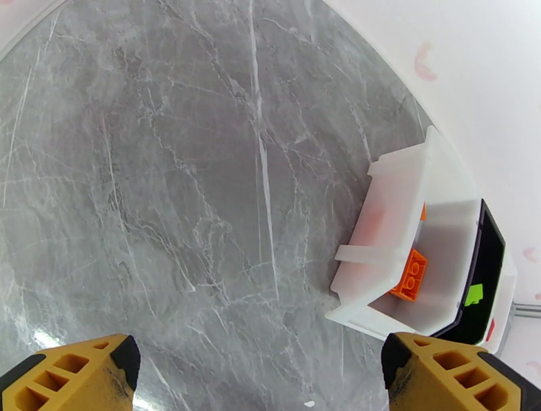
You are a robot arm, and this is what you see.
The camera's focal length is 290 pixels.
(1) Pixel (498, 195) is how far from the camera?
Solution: roughly 36.5 cm
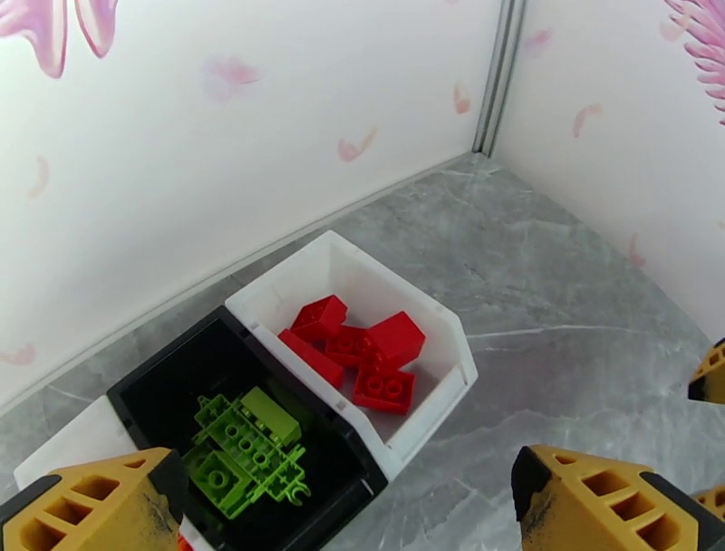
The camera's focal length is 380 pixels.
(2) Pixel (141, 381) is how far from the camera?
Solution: roughly 24.0 cm
